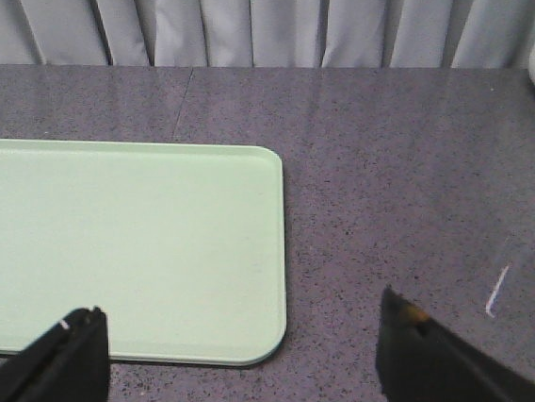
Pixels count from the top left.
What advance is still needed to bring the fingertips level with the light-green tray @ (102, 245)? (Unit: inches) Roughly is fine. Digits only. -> 11
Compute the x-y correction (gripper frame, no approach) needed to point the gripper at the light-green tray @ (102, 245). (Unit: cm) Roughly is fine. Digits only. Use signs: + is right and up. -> (-12, -10)
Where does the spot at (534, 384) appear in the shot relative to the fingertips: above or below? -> below
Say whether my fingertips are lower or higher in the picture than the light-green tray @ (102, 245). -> lower
